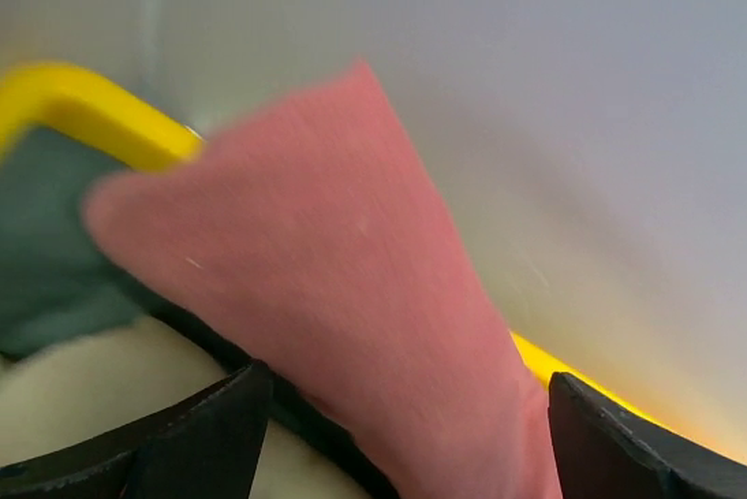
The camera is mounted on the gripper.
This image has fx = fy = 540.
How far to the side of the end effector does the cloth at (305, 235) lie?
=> left by 0.026 meters
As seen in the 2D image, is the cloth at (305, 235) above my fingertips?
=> yes
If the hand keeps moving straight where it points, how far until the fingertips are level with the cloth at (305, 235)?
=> 0.021 meters
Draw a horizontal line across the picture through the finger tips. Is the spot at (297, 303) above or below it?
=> above
